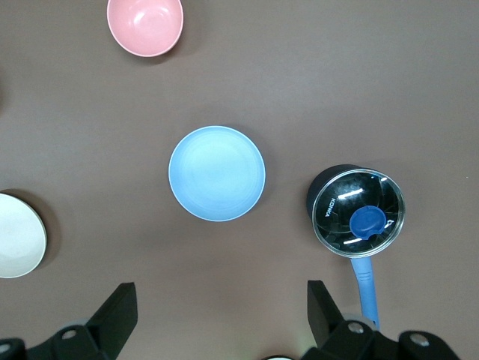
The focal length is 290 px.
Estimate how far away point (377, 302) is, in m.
0.661
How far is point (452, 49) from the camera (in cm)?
54.3
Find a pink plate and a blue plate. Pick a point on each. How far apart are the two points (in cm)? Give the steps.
Pink plate: pixel (147, 26), depth ≈ 53.7 cm
Blue plate: pixel (217, 172), depth ≈ 61.5 cm
Gap across the image ≈ 29.9 cm
Depth gap = 61.5 - 53.7 = 7.8 cm
Straight-line distance = √(gap across the image² + depth gap²) = √(29.9² + 7.8²) = 30.9 cm
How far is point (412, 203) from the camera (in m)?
0.609
